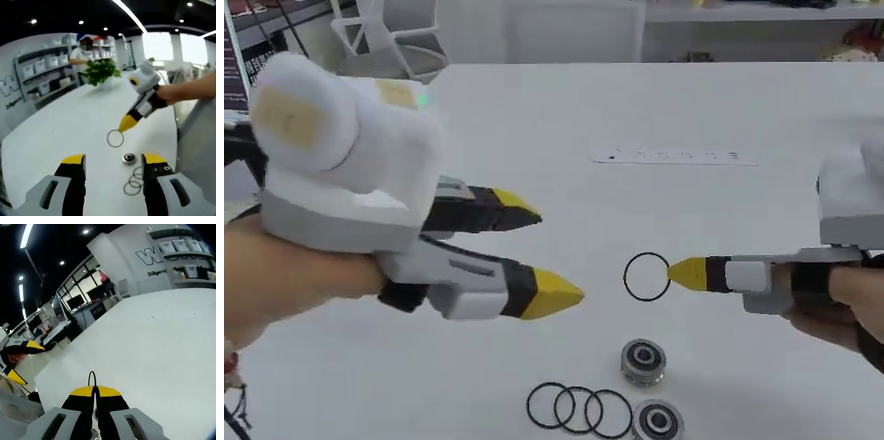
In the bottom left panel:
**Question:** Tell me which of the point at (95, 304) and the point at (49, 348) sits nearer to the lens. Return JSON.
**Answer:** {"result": "point at (95, 304)"}

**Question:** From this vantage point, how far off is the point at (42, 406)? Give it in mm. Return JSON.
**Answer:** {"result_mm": 200}

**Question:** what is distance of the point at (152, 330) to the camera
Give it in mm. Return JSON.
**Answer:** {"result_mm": 348}

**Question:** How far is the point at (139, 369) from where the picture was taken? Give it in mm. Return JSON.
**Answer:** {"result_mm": 230}

